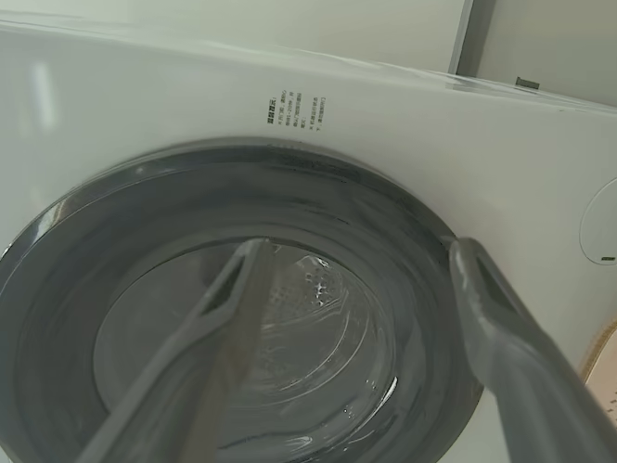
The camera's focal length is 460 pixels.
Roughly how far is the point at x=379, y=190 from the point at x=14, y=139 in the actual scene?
Estimated: 30cm.
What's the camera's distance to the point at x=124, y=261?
43cm.
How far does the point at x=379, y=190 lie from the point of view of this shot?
The point at x=379, y=190 sits about 41cm away.
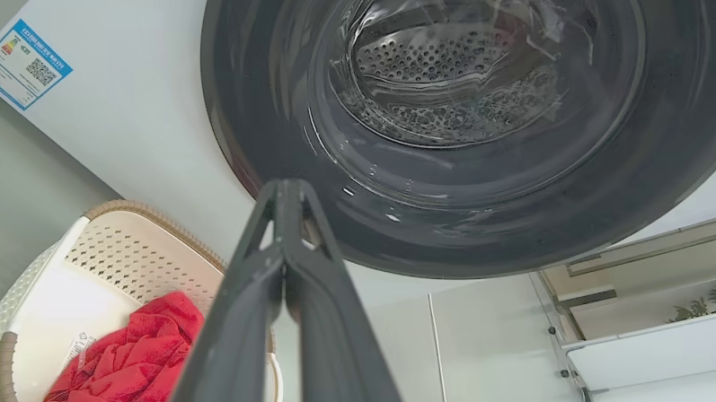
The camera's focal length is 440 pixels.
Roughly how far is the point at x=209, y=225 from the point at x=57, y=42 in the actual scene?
Estimated: 29cm.
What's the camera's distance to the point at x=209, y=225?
58cm.
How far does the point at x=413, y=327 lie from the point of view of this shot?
The point at x=413, y=327 sits about 148cm away.
